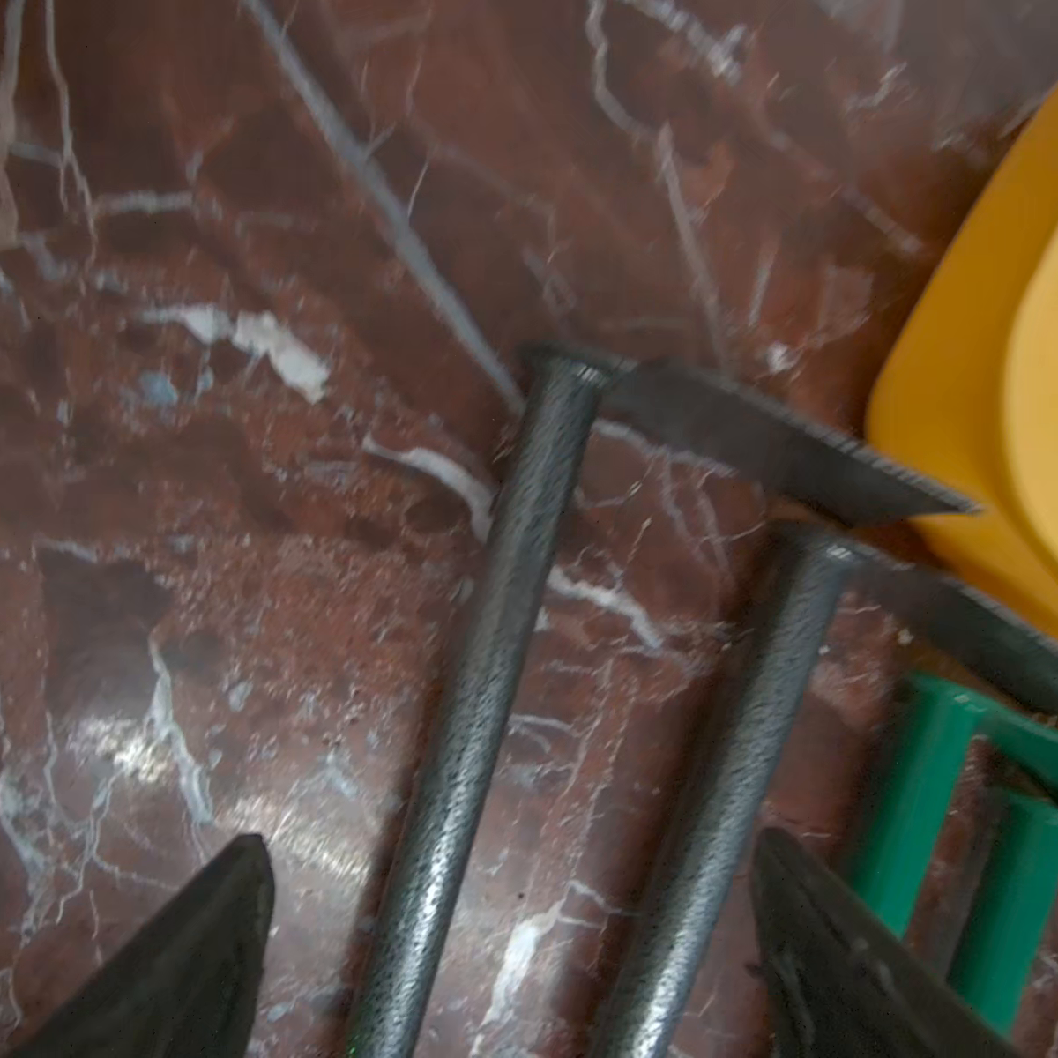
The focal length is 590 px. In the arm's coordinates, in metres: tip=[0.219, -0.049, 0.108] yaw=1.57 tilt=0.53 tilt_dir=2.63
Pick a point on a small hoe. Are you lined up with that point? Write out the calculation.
Small hoe: pixel (493, 640)
Spot straight below the gripper: (423, 683)
Error right in the picture ≈ 0.017 m
Error up in the picture ≈ 0.018 m
Picture right, in the arm's axes = (cos(yaw), sin(yaw)) = (cos(1.57), sin(1.57)) = (0.001, 1.000)
Picture up, in the arm's axes = (-sin(yaw), cos(yaw)) = (-1.000, 0.001)
Move = error right × picture right + error up × picture up = 0.017 × (0.001, 1.000) + 0.018 × (-1.000, 0.001) = (-0.018, 0.017) m
Goal = tip + move = (0.219, -0.049) + (-0.018, 0.017) = (0.201, -0.032) m
Length of the move = √((-0.018)² + 0.017²) = 0.025 m
Lined up (within 0.02 m)? 0.025 ≥ 0.02, so no
